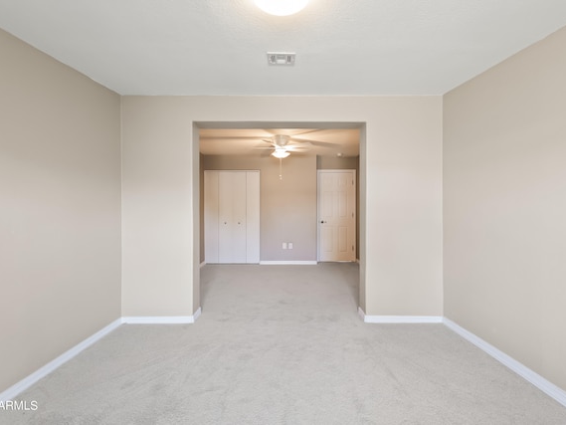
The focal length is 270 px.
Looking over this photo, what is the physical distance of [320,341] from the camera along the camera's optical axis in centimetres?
252

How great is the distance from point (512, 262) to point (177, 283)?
10.2 feet

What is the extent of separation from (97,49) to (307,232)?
4789 mm

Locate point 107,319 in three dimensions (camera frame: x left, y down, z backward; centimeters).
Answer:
(177, 109, -274)

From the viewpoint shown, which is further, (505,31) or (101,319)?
(101,319)

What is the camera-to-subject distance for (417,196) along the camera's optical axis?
2937 millimetres

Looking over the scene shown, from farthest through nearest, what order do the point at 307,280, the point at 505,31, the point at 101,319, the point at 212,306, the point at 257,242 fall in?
1. the point at 257,242
2. the point at 307,280
3. the point at 212,306
4. the point at 101,319
5. the point at 505,31

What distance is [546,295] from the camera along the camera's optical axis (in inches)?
72.6

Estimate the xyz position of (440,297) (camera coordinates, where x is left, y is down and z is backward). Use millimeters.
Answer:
(-1720, 927, -2939)

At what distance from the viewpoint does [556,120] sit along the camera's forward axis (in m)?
1.78

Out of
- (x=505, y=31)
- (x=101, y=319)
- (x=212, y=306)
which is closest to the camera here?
(x=505, y=31)

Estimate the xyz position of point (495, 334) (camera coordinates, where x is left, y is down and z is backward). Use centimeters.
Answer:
(-179, 103, -225)

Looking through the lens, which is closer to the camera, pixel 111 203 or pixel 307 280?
pixel 111 203

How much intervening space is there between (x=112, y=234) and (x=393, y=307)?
122 inches

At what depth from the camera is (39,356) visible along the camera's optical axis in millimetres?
2008

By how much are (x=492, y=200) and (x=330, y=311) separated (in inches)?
80.0

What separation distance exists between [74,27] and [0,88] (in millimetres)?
614

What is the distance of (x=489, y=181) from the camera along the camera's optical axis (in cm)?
233

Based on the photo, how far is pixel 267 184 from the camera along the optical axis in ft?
20.0

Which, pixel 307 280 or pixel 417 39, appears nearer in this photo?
pixel 417 39

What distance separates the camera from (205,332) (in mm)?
2711

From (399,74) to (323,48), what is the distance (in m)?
0.85

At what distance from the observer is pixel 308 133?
4.23 m
